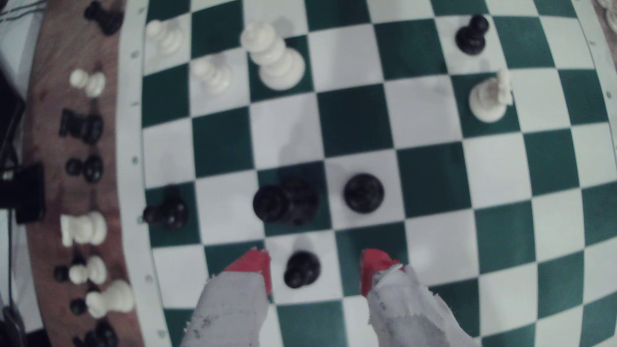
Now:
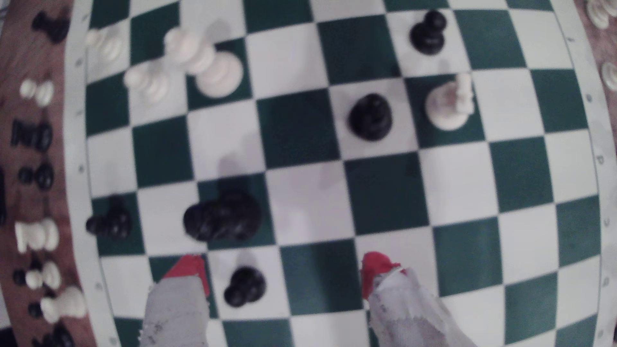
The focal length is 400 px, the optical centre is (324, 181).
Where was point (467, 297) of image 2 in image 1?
[506, 274]
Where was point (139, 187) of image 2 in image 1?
[197, 177]
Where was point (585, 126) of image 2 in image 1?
[606, 120]
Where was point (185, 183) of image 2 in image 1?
[245, 172]
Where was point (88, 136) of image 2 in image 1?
[143, 127]
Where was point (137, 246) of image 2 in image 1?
[193, 236]
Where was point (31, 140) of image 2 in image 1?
[80, 131]
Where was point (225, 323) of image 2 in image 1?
[279, 307]
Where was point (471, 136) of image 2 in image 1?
[508, 128]
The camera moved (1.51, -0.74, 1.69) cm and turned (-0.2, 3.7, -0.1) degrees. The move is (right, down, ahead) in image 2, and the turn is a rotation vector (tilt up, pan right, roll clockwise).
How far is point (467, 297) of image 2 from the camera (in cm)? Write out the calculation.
Match in image 1: (506, 274)
Lens distortion: too large to triangulate
Depth by eye ≈ 18.0 cm
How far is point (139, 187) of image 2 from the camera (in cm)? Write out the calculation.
Match in image 1: (197, 177)
Lens distortion: too large to triangulate
Depth by eye ≈ 19.2 cm
